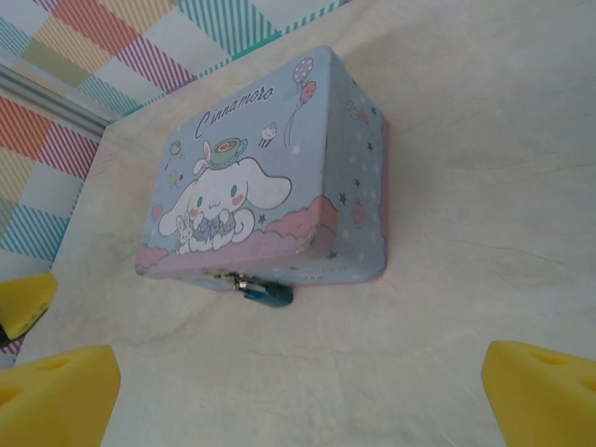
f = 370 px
Between the spot at pixel (465, 287) and the spot at pixel (234, 177), the more distant from the lens is the spot at pixel (234, 177).
Of the spot at pixel (239, 402) and the spot at pixel (408, 361), the one with the larger depth is the spot at pixel (239, 402).
The vector from the spot at pixel (465, 287) to the spot at pixel (239, 402) has a length of 17.6 centimetres.
The actual distance between the spot at pixel (316, 333) and the spot at pixel (408, 361) is close to 6.5 centimetres.
Ranking the spot at pixel (316, 333) and the spot at pixel (90, 323) by depth, the farther comes out as the spot at pixel (90, 323).
The distance from the camera to the spot at pixel (393, 271) is 22.0 centimetres.
